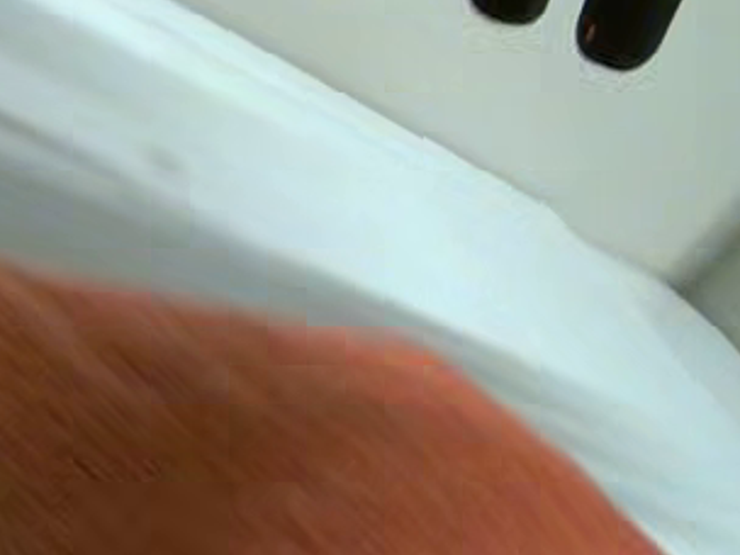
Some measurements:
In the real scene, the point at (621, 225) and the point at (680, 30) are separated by 16 centimeters, point to point.
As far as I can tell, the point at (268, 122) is 52 centimeters from the camera.
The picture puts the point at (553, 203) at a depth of 79 centimeters.
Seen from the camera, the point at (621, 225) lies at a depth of 82 centimeters.
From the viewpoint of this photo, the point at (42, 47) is 41 centimeters away.
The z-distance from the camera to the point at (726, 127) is 80 centimeters.
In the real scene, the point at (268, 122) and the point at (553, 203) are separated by 34 centimeters, point to point.
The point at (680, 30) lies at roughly 73 centimeters from the camera.
